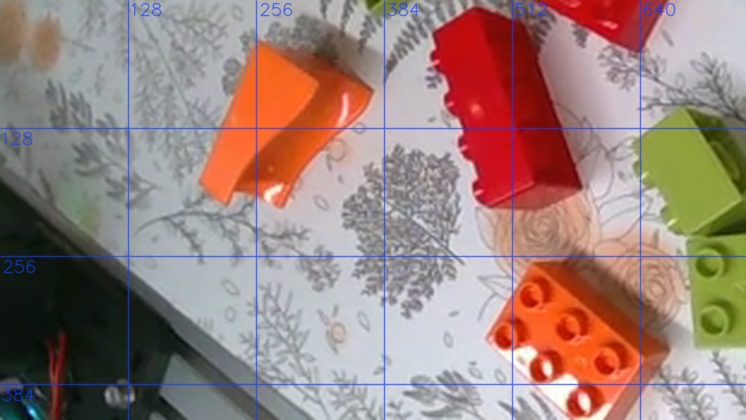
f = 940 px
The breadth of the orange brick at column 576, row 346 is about 48 millimetres.
